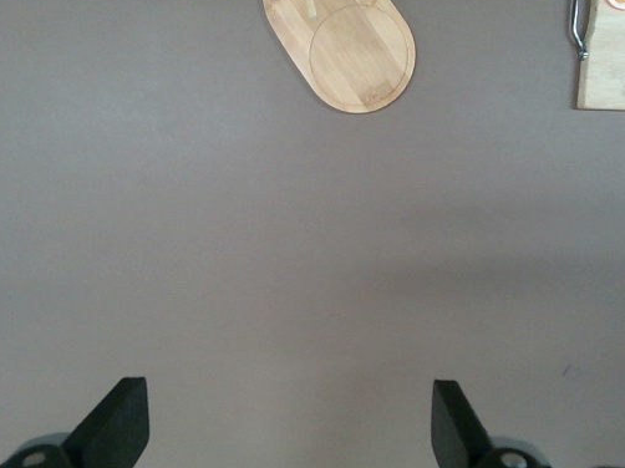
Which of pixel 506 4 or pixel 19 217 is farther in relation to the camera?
pixel 19 217

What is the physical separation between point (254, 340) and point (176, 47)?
1.280 ft

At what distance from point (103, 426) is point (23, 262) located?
24.24 inches

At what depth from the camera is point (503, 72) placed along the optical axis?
594 millimetres

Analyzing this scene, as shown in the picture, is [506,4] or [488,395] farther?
[488,395]

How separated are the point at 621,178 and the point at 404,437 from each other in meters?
0.455

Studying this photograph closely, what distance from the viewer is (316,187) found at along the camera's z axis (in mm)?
621

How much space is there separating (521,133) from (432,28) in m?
0.174

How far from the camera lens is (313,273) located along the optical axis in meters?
0.640

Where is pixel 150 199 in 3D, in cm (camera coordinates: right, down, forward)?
(-21.0, -4.4, 62.6)

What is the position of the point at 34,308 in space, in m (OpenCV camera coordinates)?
(-0.374, 0.100, 0.653)

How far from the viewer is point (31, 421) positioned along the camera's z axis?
26.80 inches

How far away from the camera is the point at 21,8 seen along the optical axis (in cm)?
58.8

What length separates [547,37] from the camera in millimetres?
586

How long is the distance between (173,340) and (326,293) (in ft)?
0.714

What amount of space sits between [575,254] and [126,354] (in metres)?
0.619

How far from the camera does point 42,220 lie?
0.632 metres

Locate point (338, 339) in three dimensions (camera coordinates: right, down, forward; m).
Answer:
(0.035, 0.142, 0.655)

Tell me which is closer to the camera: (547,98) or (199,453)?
(547,98)

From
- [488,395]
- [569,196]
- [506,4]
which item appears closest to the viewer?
[506,4]

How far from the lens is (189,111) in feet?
1.989

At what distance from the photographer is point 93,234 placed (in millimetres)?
635

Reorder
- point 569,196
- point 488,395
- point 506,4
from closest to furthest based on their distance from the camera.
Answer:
point 506,4
point 569,196
point 488,395
